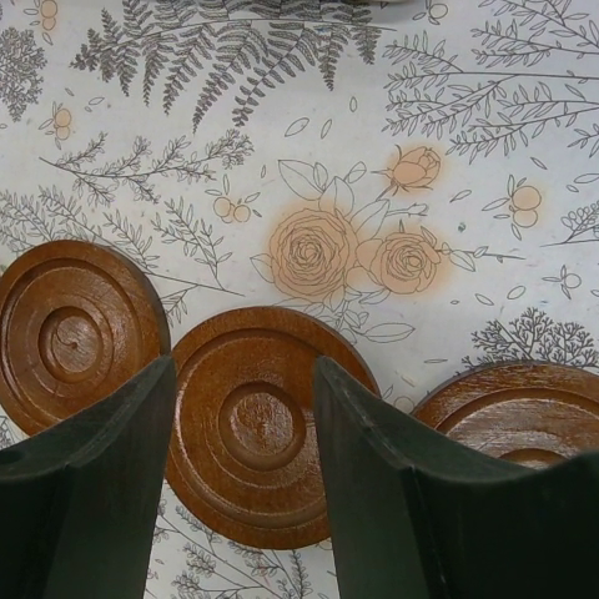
What lateral correction lines the TCP up with the coaster at pixel 242,464?
=> Left: 0.1 cm
How deep is the coaster at pixel 242,464 relative to the fingertips, in the gripper's pointing direction?
=> 0.8 cm
